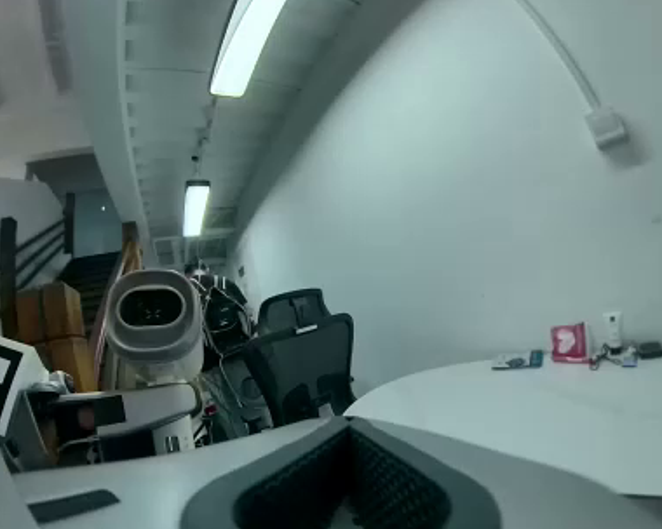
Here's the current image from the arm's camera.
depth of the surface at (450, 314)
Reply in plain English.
The surface at (450, 314) lies at roughly 94.0 centimeters from the camera.
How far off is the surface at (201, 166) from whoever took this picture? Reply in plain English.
From the viewpoint of this photo, the surface at (201, 166) is 236.6 centimeters away.
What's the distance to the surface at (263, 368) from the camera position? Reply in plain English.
The distance between the lens and the surface at (263, 368) is 100.6 centimeters.
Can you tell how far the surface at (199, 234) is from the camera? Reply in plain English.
The surface at (199, 234) appears at a camera distance of 312.5 centimeters.
